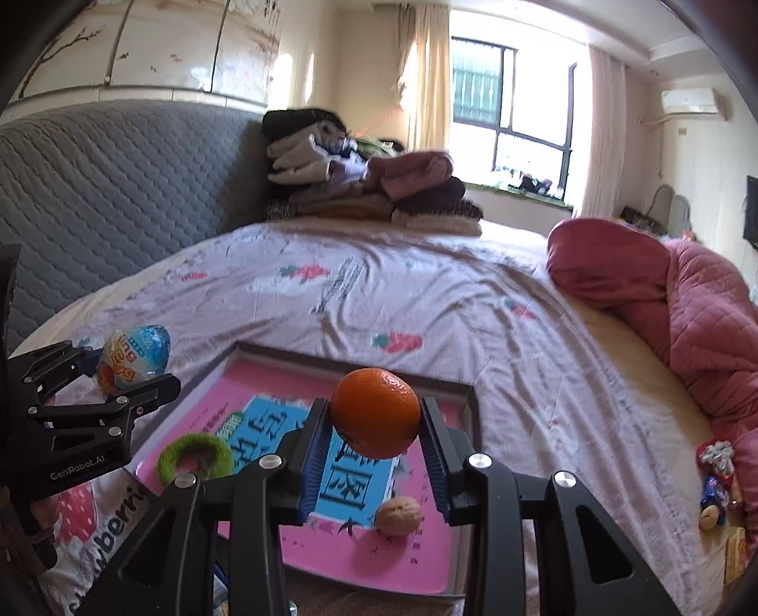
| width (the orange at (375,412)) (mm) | 37 |
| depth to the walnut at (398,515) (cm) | 17.6 |
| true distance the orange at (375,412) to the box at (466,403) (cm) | 23.2 |
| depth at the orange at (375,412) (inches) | 4.1 |
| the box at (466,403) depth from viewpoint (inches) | 12.1 |
